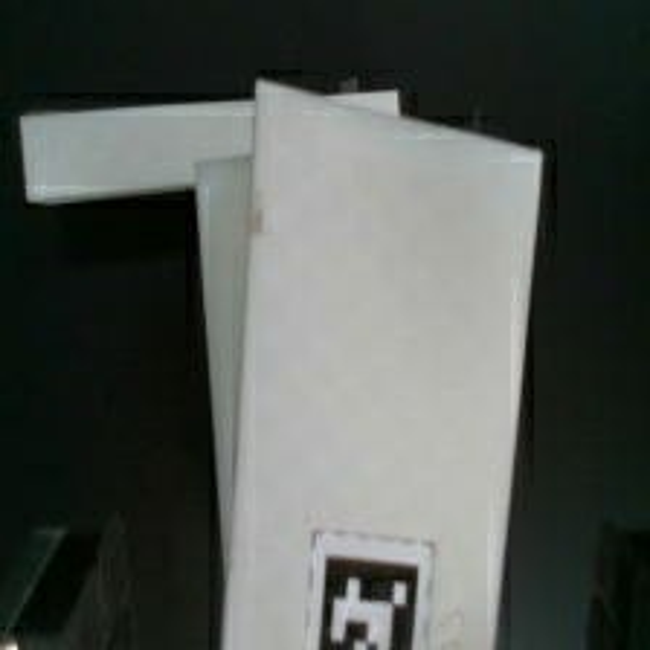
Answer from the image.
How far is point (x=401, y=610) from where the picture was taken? Around 9.3 centimetres
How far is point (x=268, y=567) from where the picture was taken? Around 8.8 centimetres
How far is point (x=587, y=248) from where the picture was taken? Around 28.8 centimetres
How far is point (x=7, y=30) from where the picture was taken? Around 21.8 centimetres
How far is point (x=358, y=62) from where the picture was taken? Around 25.2 centimetres
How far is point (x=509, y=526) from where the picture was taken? Around 28.9 centimetres
